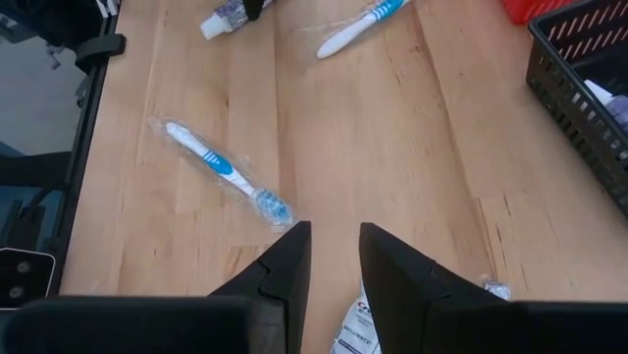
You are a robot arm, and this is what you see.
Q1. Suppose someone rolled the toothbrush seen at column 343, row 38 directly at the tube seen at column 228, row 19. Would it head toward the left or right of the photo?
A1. left

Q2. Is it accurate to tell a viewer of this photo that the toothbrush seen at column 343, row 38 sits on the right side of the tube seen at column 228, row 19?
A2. yes

